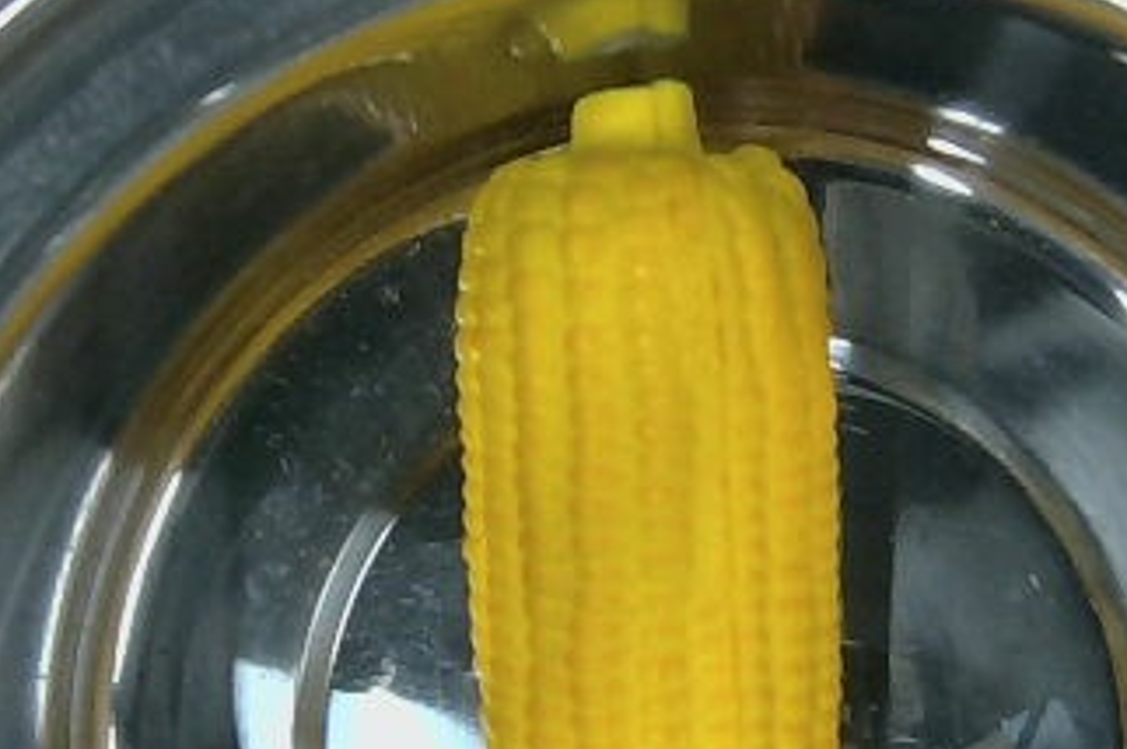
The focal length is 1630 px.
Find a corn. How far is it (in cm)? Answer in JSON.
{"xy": [645, 271], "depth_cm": 20.3}
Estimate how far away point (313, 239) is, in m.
0.231
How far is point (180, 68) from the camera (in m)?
0.182
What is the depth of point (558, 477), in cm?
20.6
